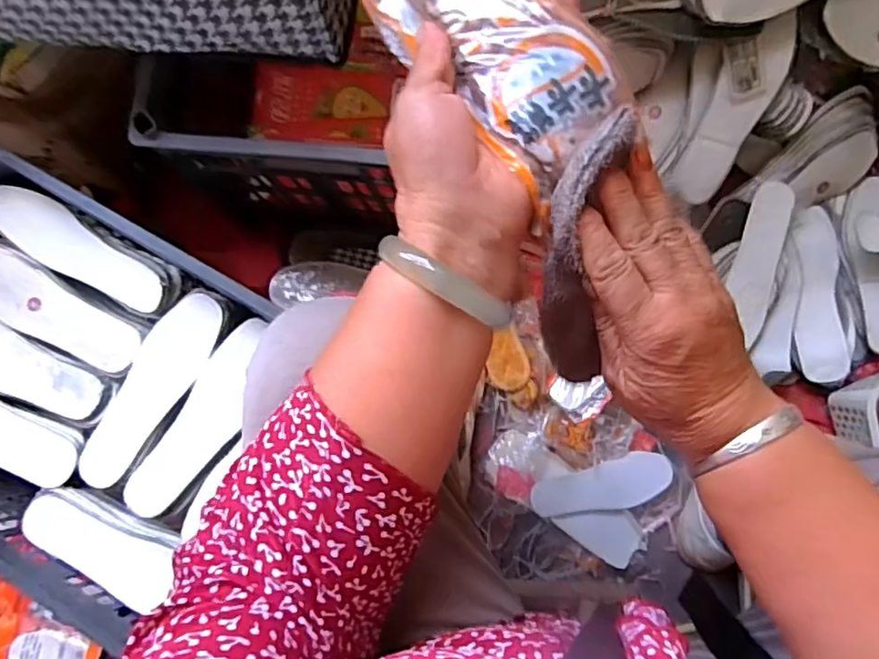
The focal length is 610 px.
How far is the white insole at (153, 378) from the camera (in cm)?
63.2
